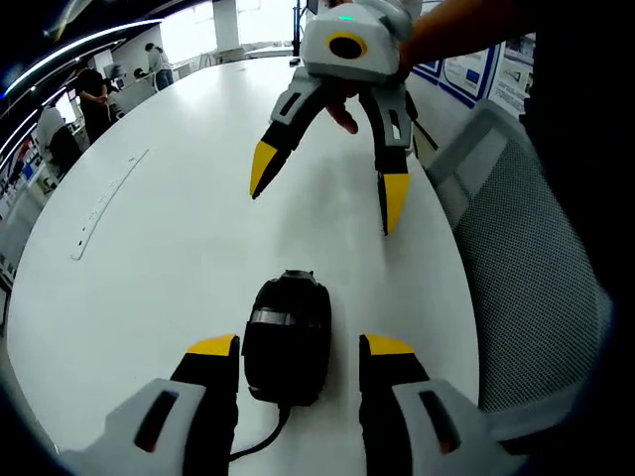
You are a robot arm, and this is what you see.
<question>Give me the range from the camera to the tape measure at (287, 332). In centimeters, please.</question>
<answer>9.1 cm.</answer>
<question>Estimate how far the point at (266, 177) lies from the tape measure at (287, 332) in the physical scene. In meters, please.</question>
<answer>0.129 m.</answer>
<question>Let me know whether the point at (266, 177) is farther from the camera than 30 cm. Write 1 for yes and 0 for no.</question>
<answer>0</answer>
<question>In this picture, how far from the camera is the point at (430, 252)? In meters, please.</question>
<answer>0.218 m.</answer>
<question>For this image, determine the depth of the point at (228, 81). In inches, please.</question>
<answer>26.3 in.</answer>
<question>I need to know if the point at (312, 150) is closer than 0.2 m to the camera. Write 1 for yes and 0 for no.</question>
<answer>0</answer>
